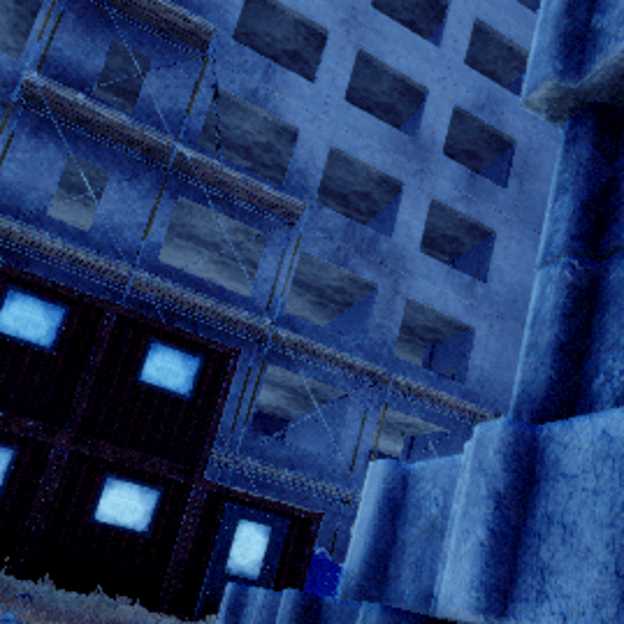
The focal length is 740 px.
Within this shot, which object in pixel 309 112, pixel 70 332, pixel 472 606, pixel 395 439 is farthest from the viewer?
pixel 395 439

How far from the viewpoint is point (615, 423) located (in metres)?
1.13

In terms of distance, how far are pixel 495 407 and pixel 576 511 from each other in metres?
25.8

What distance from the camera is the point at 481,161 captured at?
1269 inches

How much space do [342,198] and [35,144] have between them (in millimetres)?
11434

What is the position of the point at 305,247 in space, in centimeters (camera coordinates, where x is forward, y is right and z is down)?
(2509, -8, -190)

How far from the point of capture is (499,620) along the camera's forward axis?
1187mm

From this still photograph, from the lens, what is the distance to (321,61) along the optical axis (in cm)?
2733

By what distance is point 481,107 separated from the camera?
29.4 metres

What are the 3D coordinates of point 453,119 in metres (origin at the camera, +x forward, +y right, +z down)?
(30.50, 5.75, -7.28)

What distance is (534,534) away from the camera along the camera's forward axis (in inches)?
47.4

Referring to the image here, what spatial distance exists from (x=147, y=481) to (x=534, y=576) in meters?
13.1

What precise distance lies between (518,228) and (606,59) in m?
28.1

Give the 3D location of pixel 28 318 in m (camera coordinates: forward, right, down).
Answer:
(13.72, -4.79, 0.27)

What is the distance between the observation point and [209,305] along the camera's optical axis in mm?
21533

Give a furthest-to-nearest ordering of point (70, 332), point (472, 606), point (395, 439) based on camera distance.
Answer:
point (395, 439), point (70, 332), point (472, 606)

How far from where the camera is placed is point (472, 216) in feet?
91.5

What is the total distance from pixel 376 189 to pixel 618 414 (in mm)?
28254

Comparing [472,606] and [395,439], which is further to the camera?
[395,439]

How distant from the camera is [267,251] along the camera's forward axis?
80.6ft

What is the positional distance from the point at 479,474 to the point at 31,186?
904 inches

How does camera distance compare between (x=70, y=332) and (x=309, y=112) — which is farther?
(x=309, y=112)
